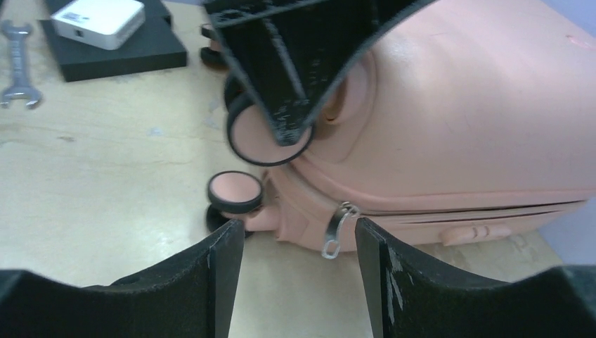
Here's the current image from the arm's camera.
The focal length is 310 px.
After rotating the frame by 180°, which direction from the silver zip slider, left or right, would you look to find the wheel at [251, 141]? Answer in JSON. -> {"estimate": "right"}
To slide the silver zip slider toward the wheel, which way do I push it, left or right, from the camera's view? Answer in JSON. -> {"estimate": "left"}
